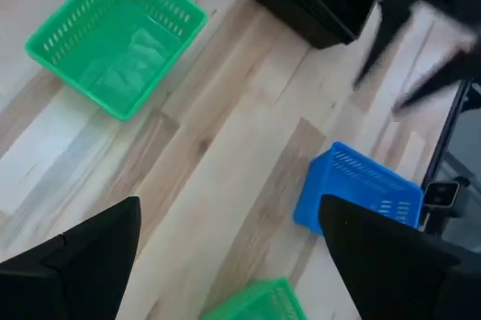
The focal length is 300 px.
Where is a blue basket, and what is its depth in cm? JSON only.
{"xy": [345, 176], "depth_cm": 42.4}
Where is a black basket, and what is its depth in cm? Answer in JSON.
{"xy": [325, 14], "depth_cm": 37.6}
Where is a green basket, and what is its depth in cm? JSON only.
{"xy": [111, 41], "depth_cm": 35.1}
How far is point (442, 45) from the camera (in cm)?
53.9
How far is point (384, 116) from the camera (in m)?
0.471
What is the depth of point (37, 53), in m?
0.281
